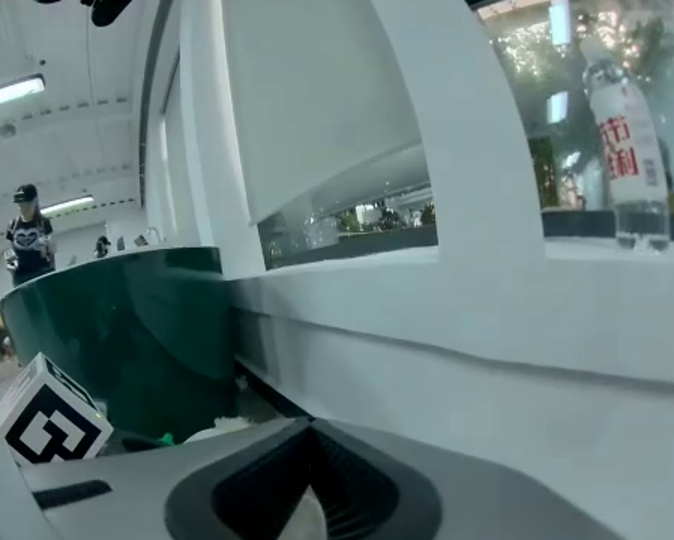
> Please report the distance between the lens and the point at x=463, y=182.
8 inches
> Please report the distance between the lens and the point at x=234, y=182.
34 inches
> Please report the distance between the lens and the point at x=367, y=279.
11 inches
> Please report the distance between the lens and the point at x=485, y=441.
8 inches
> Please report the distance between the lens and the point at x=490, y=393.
8 inches
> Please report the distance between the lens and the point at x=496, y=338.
7 inches
